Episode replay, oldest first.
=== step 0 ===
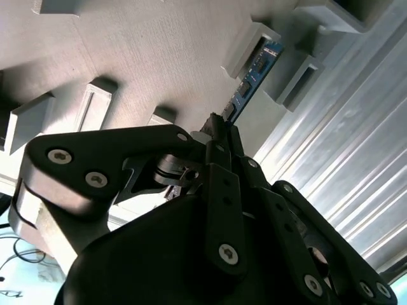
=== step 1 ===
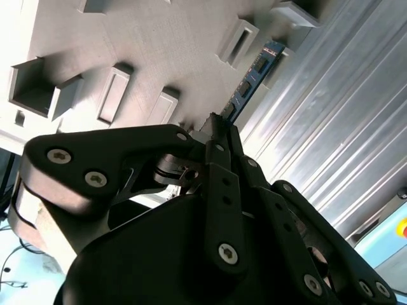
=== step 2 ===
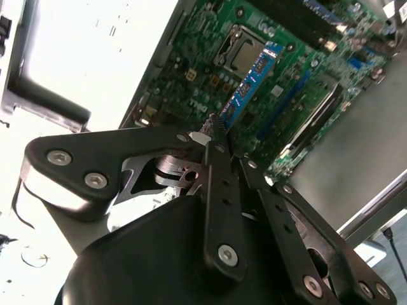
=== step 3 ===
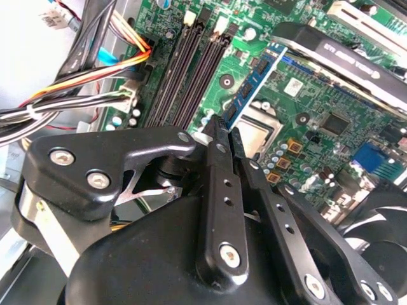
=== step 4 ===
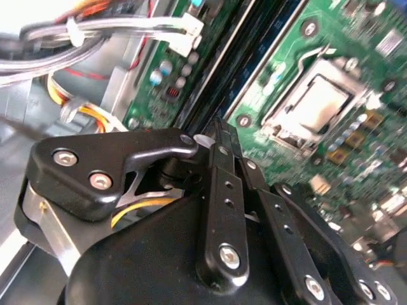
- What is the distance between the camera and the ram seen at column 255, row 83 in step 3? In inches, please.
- 6.0 in
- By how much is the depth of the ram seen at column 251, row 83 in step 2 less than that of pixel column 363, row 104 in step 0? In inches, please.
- 1.8 in
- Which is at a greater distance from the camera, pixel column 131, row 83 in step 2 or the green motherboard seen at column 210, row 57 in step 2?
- the green motherboard seen at column 210, row 57 in step 2
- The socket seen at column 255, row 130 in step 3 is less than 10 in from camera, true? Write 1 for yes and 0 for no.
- 1
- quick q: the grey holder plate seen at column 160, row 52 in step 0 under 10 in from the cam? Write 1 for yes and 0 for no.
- 1
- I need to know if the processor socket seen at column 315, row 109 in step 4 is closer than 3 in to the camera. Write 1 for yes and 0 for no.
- 0
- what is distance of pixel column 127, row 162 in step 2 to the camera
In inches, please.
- 3.6 in
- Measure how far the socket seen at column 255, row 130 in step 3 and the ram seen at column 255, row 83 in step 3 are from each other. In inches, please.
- 2.8 in
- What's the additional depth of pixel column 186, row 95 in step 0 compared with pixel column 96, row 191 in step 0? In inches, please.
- 4.4 in
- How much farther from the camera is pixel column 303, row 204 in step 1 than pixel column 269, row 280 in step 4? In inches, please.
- 1.7 in
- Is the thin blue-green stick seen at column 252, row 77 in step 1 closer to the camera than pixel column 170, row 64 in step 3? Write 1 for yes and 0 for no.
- 1
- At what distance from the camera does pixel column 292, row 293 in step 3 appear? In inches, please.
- 2.5 in
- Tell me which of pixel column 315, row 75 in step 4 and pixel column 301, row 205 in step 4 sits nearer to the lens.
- pixel column 301, row 205 in step 4
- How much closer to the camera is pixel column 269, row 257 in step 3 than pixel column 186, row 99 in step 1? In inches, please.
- 6.4 in
